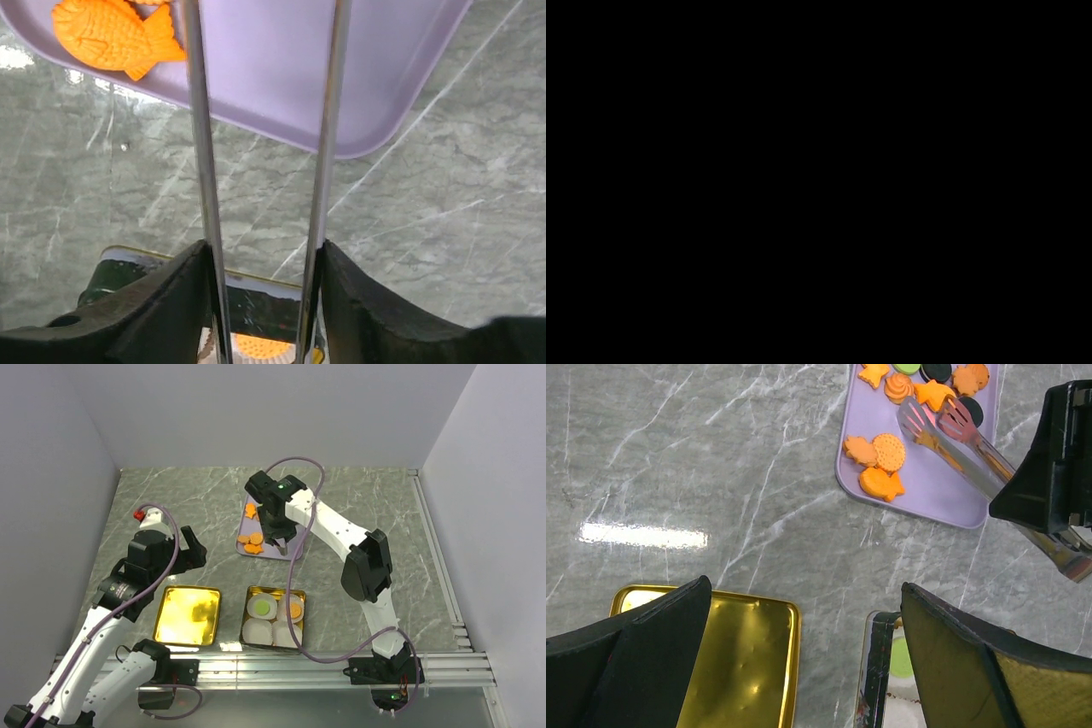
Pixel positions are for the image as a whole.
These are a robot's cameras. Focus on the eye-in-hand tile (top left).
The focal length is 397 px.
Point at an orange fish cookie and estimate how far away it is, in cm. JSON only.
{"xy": [115, 34], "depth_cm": 19.3}
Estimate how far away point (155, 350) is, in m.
0.09
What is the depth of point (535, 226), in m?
0.30
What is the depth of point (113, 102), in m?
0.23
